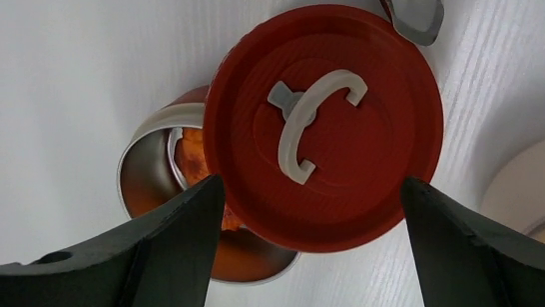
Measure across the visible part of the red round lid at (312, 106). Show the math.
Physical size ≈ 11.2 cm
Edges: (267, 21), (380, 234)
Size in pixels = √((380 - 267)² + (234 - 21)²) = 241 px
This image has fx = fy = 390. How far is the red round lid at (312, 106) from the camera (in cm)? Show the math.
Depth = focal length × physical size / size in pixels = 390 × 11.2 / 241 = 18.1 cm
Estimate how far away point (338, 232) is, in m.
0.187
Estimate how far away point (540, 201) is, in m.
0.171
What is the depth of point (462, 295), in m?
0.092
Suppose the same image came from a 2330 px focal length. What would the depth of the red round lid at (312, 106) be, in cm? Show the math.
Depth = focal length × physical size / size in pixels = 2330 × 11.2 / 241 = 108.3 cm
